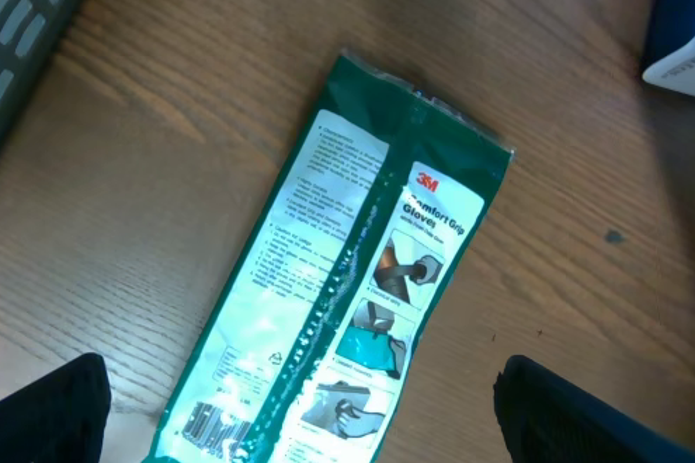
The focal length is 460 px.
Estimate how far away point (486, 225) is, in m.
0.34
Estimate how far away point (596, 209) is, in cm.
35.6
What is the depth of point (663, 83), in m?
0.35
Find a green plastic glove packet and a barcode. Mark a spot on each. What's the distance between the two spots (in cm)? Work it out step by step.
Green plastic glove packet: at (282, 406), depth ≈ 28.1 cm
Barcode: at (216, 431), depth ≈ 28.0 cm
Difference across the image ≈ 4.4 cm
Depth difference = 28.1 − 28.0 = 0.1 cm
Straight-line distance = √(difference across the image² + depth difference²) = √(4.4² + 0.1²) = 4.4 cm
